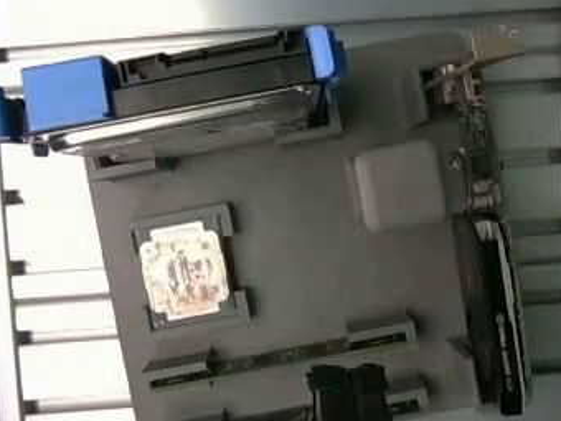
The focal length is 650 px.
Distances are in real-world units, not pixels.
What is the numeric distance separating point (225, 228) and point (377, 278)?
0.09m

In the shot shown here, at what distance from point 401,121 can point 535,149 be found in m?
0.08

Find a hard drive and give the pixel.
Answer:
[180, 93]

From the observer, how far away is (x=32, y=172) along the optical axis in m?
0.37

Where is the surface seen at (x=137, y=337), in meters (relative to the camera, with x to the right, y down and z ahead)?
(-0.078, 0.070, 0.365)

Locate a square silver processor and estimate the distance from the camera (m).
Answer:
(187, 269), 0.348 m

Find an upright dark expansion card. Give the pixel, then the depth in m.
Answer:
(487,284), 0.284 m

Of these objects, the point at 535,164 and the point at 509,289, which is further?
the point at 535,164

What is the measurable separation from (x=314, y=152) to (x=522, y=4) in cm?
14.4

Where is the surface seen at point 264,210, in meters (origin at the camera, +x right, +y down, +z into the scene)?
(-0.008, 0.000, 0.358)

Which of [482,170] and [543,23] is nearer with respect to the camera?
[482,170]

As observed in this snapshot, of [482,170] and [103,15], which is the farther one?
[103,15]

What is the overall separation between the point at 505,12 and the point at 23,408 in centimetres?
35.4

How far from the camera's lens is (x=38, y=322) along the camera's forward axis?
14.75 inches

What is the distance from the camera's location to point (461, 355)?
338mm

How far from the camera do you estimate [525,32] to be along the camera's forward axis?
1.165 ft

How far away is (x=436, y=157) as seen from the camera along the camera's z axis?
0.719 feet

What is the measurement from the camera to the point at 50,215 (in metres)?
0.37

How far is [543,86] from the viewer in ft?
1.17

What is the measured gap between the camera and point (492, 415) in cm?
36.4
